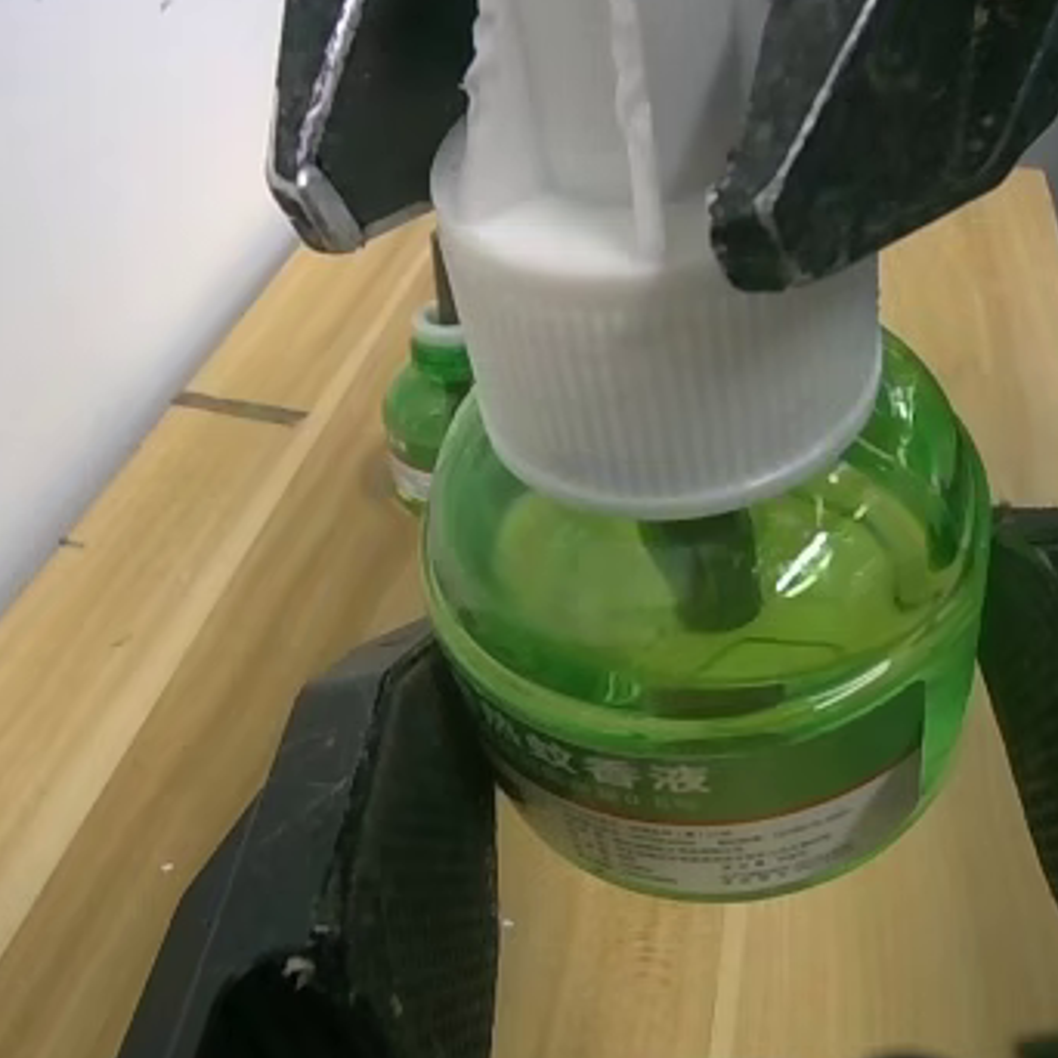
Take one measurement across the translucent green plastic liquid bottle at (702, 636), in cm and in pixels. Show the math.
Physical size ~ 3.6 cm
Edge pixels: (458, 674), (981, 593)
Size in the image = sqrt((981 - 458)**2 + (674 - 593)**2) = 529 px
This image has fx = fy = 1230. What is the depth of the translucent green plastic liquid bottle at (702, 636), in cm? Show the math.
Depth = focal length * physical size / size in the image = 1230 * 3.6 / 529 = 8.4 cm
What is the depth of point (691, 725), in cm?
7.7
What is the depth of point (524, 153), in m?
0.061
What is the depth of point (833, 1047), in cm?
21.1
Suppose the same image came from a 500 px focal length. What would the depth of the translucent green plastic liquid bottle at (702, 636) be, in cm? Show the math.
Depth = focal length * physical size / size in the image = 500 * 3.6 / 529 = 3.4 cm
